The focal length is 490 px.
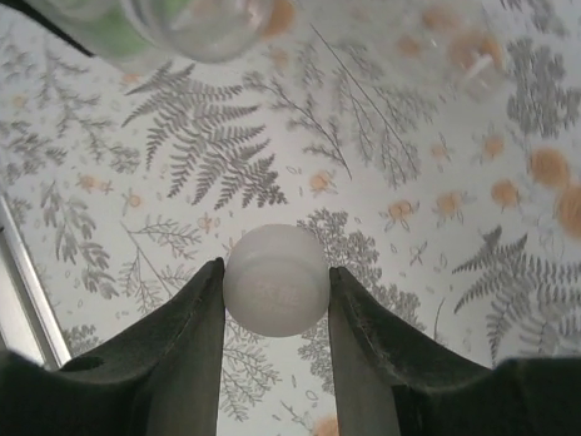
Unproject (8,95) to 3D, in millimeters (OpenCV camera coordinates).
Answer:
(-236, -102, 403)

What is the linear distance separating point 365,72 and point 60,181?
0.255 m

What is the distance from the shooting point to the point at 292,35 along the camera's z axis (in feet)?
1.320

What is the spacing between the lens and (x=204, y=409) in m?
0.106

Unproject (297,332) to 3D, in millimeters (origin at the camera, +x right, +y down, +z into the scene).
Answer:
(2, 34, 146)

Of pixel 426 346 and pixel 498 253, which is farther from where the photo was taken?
pixel 498 253

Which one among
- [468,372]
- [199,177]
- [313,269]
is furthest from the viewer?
[199,177]

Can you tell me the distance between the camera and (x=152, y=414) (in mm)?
63

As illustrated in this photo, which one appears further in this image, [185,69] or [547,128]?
[185,69]

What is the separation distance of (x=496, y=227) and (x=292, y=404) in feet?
0.628

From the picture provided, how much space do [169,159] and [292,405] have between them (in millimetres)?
203

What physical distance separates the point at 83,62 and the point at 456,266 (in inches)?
13.37

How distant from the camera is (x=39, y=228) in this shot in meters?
0.375

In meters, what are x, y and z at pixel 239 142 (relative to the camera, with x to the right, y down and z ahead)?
(-0.040, -0.059, 0.383)

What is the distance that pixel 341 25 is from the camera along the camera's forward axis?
15.83 inches

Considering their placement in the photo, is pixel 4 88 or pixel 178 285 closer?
pixel 178 285

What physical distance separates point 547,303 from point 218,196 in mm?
248

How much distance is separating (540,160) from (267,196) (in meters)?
0.206

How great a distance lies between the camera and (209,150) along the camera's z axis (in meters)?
0.382

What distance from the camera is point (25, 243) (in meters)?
0.373

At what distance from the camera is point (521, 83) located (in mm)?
382

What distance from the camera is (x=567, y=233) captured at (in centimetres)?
35.4

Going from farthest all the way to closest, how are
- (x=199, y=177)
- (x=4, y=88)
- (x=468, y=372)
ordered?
(x=4, y=88) > (x=199, y=177) > (x=468, y=372)
